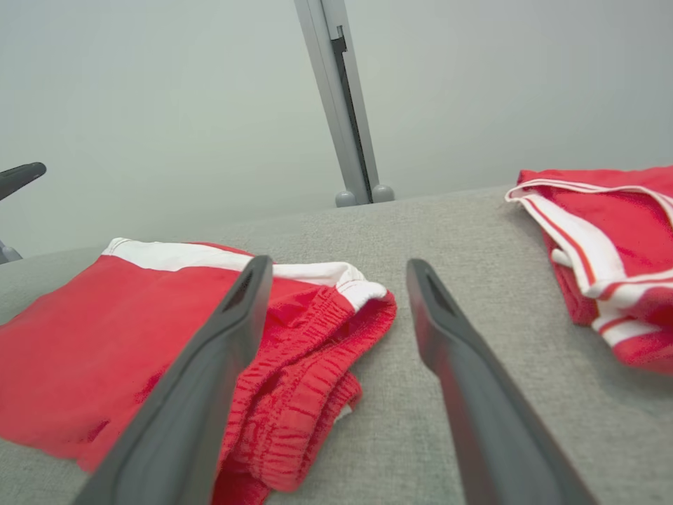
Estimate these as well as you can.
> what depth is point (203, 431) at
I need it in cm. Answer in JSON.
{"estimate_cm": 6.2}
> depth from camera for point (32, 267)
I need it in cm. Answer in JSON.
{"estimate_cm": 45.2}
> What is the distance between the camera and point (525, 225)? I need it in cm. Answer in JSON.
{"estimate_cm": 25.2}
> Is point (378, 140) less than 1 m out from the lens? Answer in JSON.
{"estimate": true}
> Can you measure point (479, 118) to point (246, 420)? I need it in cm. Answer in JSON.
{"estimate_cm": 55.2}
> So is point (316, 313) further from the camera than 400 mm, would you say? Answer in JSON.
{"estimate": false}
